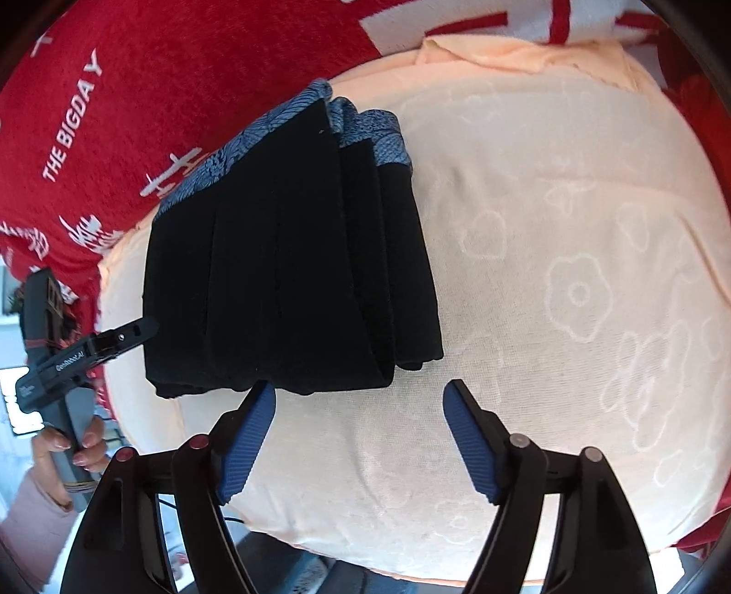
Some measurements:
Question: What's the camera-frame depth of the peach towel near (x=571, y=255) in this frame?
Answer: Around 13.5 centimetres

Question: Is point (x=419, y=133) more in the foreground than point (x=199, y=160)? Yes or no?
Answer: Yes

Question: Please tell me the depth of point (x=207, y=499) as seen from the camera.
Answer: Around 4.5 centimetres

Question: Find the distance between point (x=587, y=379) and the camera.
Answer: Around 12.4 centimetres

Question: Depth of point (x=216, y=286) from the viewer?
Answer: Around 17.1 centimetres

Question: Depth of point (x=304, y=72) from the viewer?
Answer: Around 19.1 centimetres

